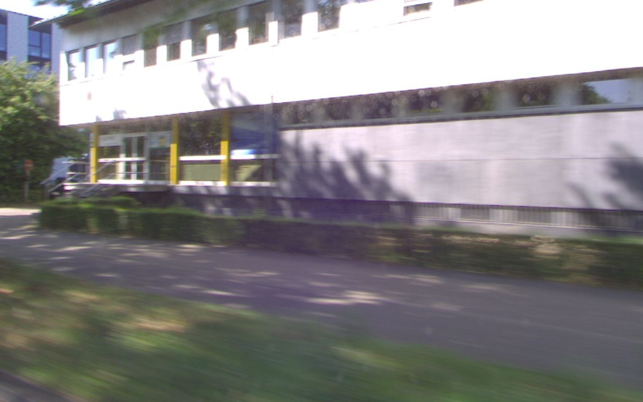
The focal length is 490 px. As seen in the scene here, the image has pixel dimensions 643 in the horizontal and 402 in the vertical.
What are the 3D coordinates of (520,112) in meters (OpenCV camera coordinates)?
(5.08, -2.18, 12.14)

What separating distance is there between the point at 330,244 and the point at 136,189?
12800 millimetres

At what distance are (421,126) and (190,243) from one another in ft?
22.6

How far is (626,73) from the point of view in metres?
10.7

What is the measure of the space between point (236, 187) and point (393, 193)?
21.5ft

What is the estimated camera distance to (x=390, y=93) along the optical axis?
46.1ft

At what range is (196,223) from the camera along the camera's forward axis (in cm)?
1167

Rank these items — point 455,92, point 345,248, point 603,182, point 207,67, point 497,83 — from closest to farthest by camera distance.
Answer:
point 345,248
point 603,182
point 497,83
point 455,92
point 207,67

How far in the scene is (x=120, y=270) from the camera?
8.36 metres

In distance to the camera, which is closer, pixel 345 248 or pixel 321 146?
pixel 345 248

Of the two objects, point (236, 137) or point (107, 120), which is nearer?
point (236, 137)

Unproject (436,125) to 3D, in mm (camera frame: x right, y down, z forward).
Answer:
(3233, -2013, 13427)

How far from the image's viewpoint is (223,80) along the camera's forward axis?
17698 millimetres

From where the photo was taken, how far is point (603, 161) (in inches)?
435

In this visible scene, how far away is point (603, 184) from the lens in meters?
11.1

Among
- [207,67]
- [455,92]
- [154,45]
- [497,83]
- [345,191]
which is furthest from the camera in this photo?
[207,67]

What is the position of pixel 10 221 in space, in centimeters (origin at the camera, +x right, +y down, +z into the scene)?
(-1086, 66, 1763)

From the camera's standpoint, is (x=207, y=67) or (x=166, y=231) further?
(x=207, y=67)

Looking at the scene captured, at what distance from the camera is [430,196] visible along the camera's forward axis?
13635 millimetres

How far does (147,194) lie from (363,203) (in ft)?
35.5

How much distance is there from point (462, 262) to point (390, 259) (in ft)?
7.61

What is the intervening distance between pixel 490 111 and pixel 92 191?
15.4m

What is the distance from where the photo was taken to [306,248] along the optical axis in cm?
995
